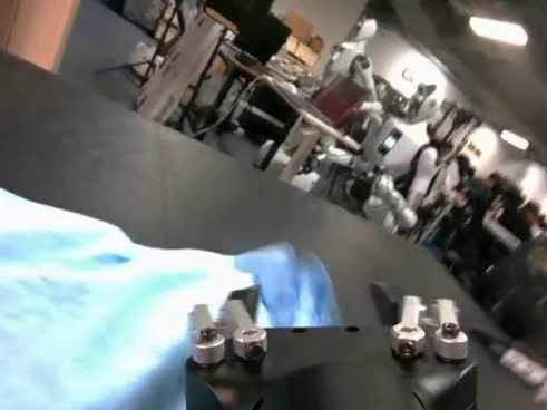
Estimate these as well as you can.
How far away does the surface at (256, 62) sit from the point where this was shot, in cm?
about 245.9 cm
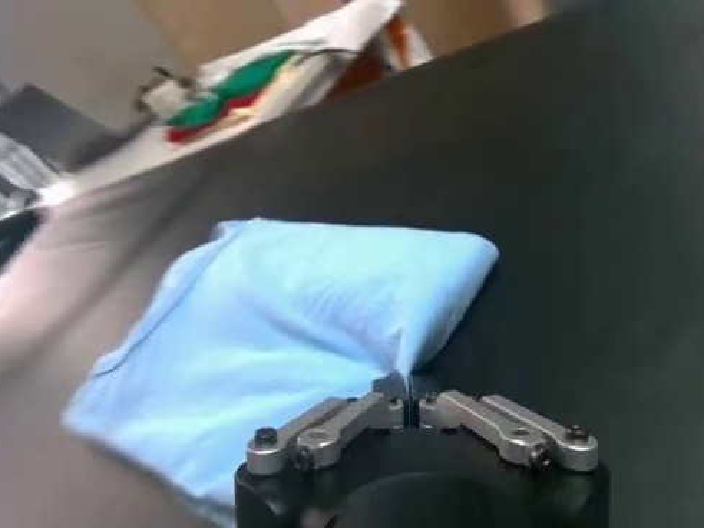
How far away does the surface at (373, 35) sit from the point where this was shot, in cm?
about 91.7 cm
